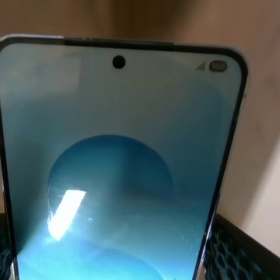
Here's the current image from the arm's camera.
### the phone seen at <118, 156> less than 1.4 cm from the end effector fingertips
no

